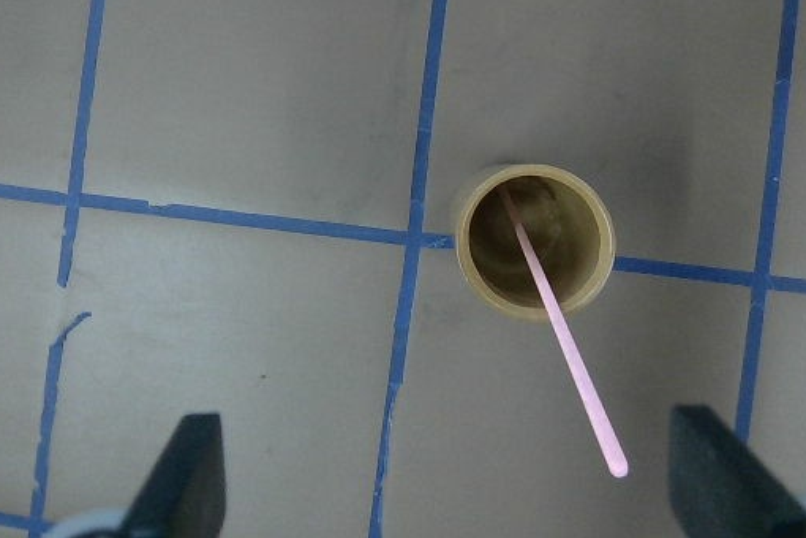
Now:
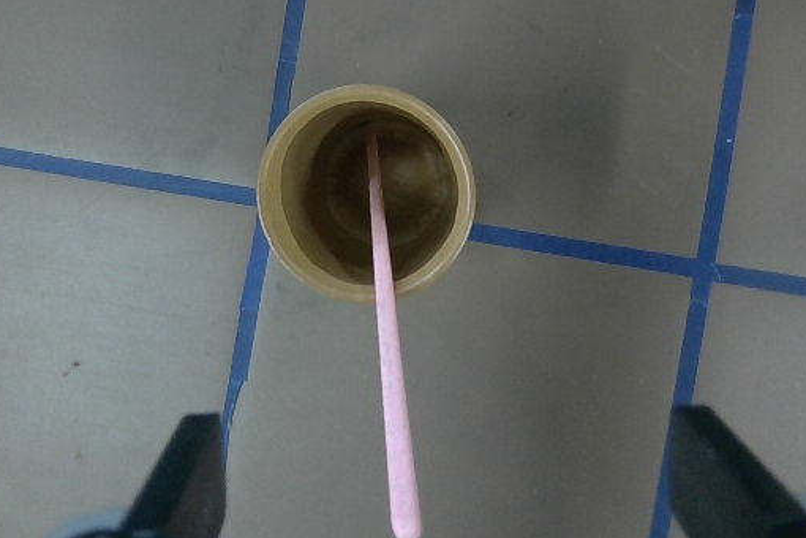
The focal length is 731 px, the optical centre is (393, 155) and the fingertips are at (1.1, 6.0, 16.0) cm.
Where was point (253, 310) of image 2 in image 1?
[405, 327]
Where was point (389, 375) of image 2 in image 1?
[579, 372]
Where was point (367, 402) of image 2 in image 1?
[500, 397]
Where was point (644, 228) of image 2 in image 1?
[712, 250]
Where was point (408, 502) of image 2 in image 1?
[618, 451]
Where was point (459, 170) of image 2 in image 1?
[599, 217]
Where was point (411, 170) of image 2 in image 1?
[532, 213]
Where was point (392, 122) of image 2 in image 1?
[517, 178]
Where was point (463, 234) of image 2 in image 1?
[608, 267]
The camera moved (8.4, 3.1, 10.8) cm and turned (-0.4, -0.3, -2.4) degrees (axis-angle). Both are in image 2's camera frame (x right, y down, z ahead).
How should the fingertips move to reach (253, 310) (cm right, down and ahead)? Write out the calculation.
In image 1: (405, 327)
Lens distortion: small
Corrected for the turn = (405, 327) rotated by (0.4, 0.3, 2.4) degrees = (402, 322)
Parallax in x = 402 − 253 = 149 px
Pixels from centre = 402 − 393 = 9 px
Depth = (focal length × move right − pixels from centre × move ahead) ÷ parallax = (731 × 8.4 − 9 × 10.8) ÷ 149 = (6140.4 − 97.2) ÷ 149 = 6043.2 ÷ 149 = 40.6 cm
Right of the camera = (x − centre x) × depth ÷ focal length = (253 − 393) × 40.6 ÷ 731 = -7.8 cm
Down from the camera = (y − centre y) × depth ÷ focal length = (310 − 155) × 40.6 ÷ 731 = 8.6 cm
Offset = (right, down, depth) − fingertips = (-7.8, 8.6, 40.6) − (1.1, 6.0, 16.0) = (-8.9, 2.6, 24.6) cm
Is that point where the fingertips would close? no
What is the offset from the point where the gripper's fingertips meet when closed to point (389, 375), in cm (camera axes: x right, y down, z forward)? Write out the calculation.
In image 1: (579, 372)
Lens distortion: small
Corrected for the turn = (579, 372) rotated by (0.4, 0.3, 2.4) degrees = (574, 374)
Parallax in x = 574 − 389 = 185 px
Pixels from centre = 574 − 393 = 181 px
Depth = (focal length × move right − pixels from centre × move ahead) ÷ parallax = (731 × 8.4 − 181 × 10.8) ÷ 185 = (6140.4 − 1954.8) ÷ 185 = 4185.6 ÷ 185 = 22.6 cm
Right of the camera = (x − centre x) × depth ÷ focal length = (389 − 393) × 22.6 ÷ 731 = -0.1 cm
Down from the camera = (y − centre y) × depth ÷ focal length = (375 − 155) × 22.6 ÷ 731 = 6.8 cm
Offset = (right, down, depth) − fingertips = (-0.1, 6.8, 22.6) − (1.1, 6.0, 16.0) = (-1.2, 0.8, 6.6) cm
Is that point where the fingertips would close? no
